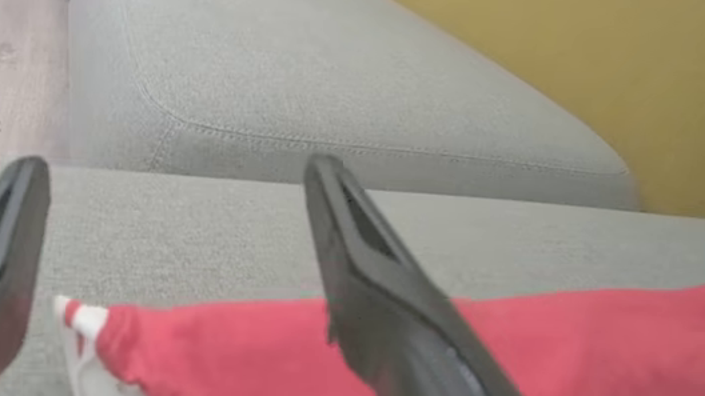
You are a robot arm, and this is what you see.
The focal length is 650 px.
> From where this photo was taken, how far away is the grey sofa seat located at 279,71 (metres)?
I'd say 0.640m.
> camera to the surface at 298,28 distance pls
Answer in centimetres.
Roughly 75.4cm from the viewpoint.
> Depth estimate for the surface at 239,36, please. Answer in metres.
0.686m, roughly.
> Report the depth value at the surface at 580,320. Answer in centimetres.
Depth: 31.5cm.
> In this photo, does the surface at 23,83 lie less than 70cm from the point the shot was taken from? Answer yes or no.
no
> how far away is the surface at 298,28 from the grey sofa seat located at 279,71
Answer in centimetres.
Straight line: 13.6cm.
